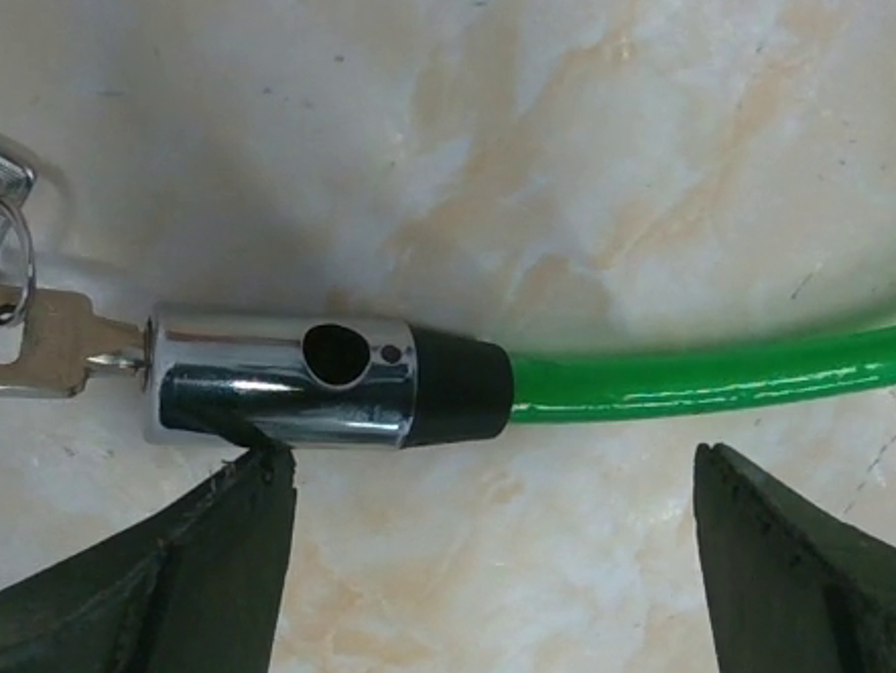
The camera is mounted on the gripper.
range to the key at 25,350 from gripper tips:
74 millimetres
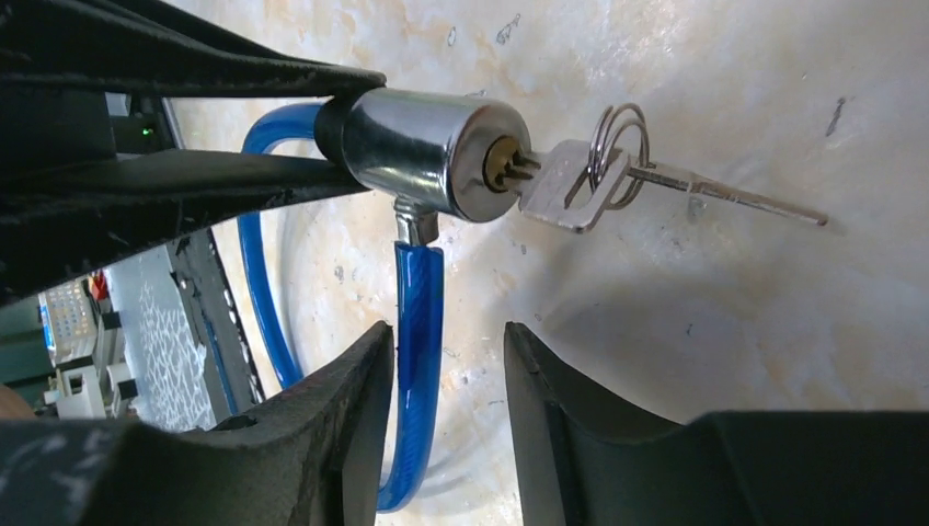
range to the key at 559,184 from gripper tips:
77 millimetres
